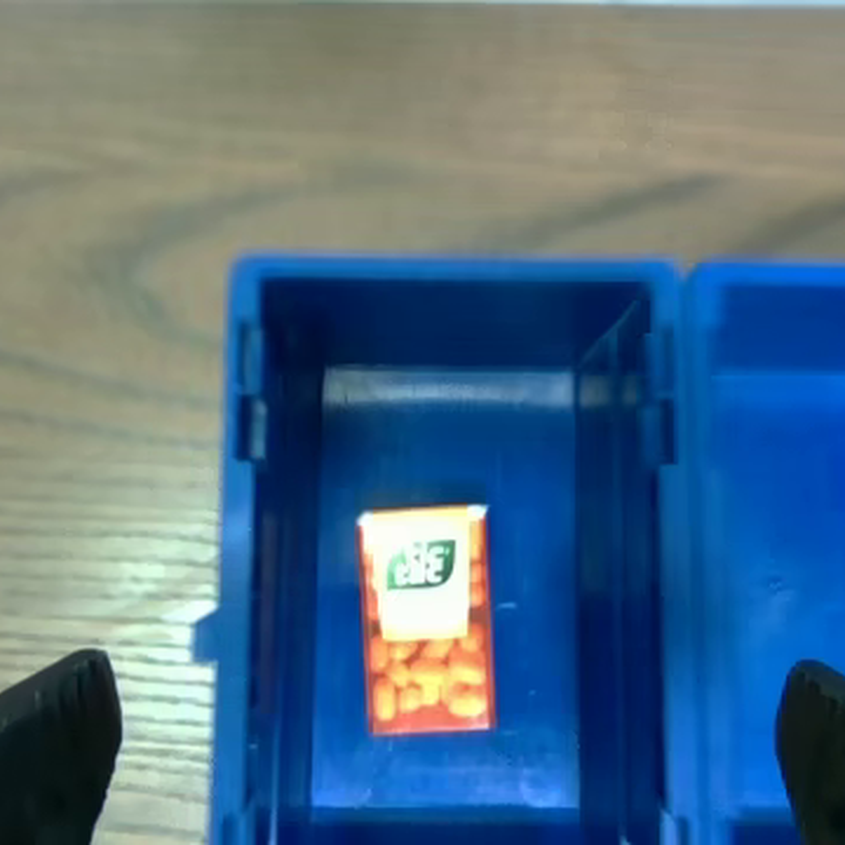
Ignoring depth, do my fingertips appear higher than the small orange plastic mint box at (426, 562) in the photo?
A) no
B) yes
A
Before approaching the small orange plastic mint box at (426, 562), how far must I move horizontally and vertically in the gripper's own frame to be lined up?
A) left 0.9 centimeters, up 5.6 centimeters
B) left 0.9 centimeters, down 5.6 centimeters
B
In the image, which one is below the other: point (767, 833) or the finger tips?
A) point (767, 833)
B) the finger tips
A
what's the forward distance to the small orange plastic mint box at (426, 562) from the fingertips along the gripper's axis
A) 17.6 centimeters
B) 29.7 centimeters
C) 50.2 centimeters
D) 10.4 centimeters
D
